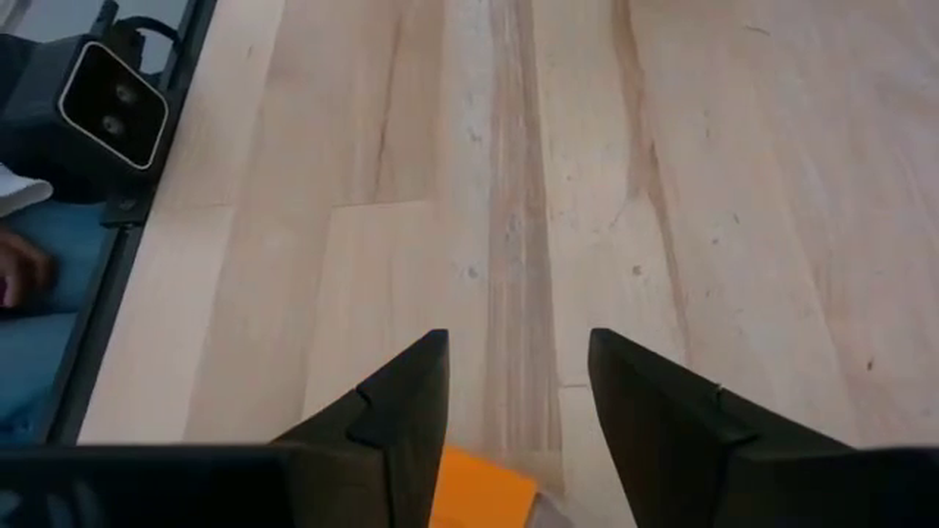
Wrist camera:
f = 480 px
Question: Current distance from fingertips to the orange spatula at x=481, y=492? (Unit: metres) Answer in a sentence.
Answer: The orange spatula at x=481, y=492 is located 0.073 m from the end effector's fingertips.

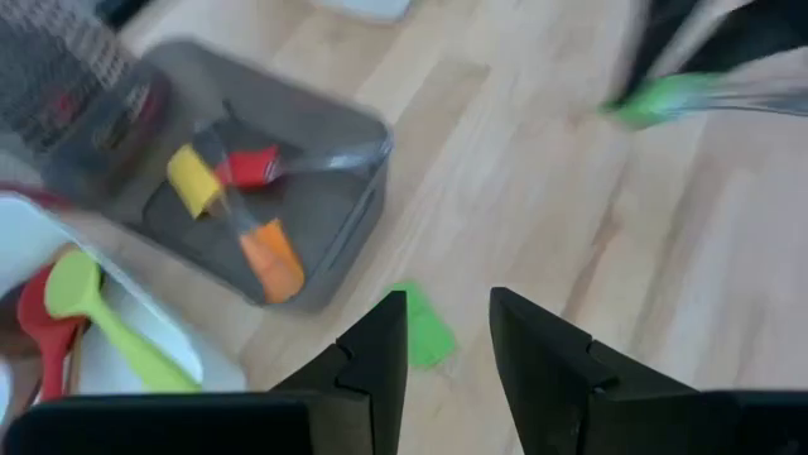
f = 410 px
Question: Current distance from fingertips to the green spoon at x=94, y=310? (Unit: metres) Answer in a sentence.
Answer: The green spoon at x=94, y=310 is located 0.239 m from the end effector's fingertips.

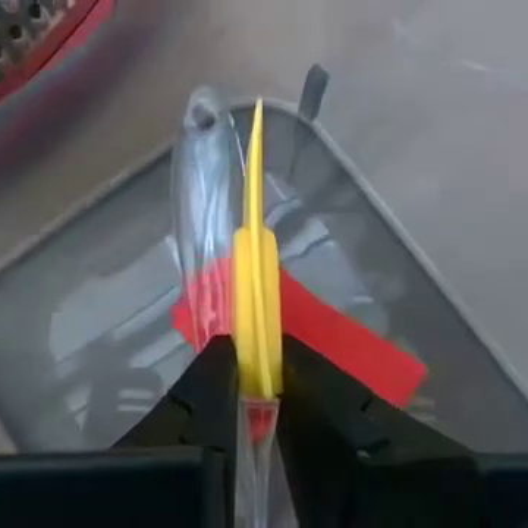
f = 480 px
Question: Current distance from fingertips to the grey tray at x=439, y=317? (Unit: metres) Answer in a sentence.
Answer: The grey tray at x=439, y=317 is located 0.052 m from the end effector's fingertips.

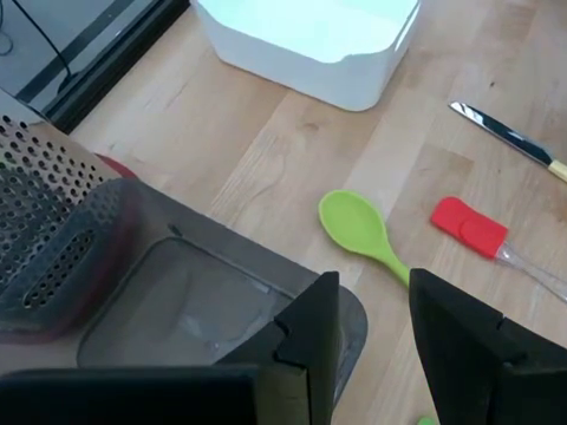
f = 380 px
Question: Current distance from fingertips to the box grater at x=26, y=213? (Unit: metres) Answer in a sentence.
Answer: The box grater at x=26, y=213 is located 0.228 m from the end effector's fingertips.

